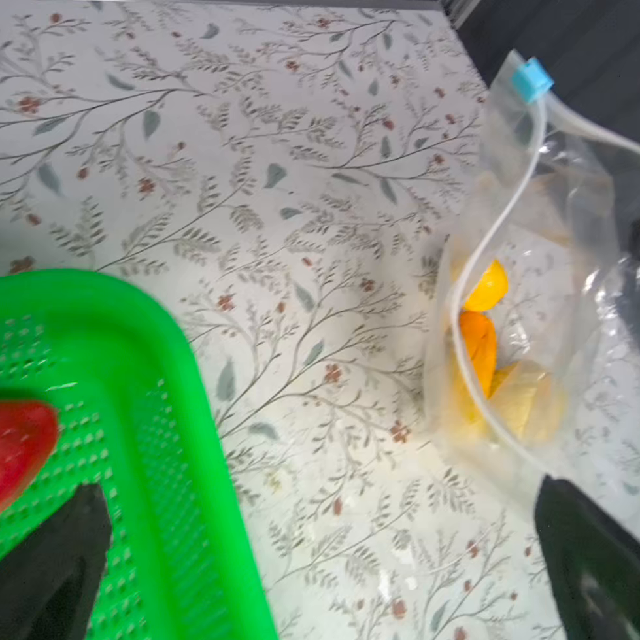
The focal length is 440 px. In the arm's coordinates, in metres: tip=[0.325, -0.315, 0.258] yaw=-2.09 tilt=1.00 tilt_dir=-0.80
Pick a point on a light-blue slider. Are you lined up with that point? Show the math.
Light-blue slider: pixel (532, 81)
Spot straight below the gripper: (195, 504)
Offset right in the picture ≈ 0.087 m
Offset up in the picture ≈ 0.141 m
Picture right, in the arm's axes = (cos(yaw), sin(yaw)) = (cos(-2.09), sin(-2.09)) = (-0.496, -0.868)
Picture up, in the arm's axes = (-sin(yaw), cos(yaw)) = (0.868, -0.496)
Move = offset right × picture right + offset up × picture up = 0.087 × (-0.496, -0.868) + 0.141 × (0.868, -0.496) = (0.079, -0.145) m
Goal = tip + move = (0.325, -0.315) + (0.079, -0.145) = (0.404, -0.460) m
Length of the move = √(0.079² + (-0.145)²) = 0.165 m
Lined up (within 0.02 m)? 0.165 ≥ 0.02, so no
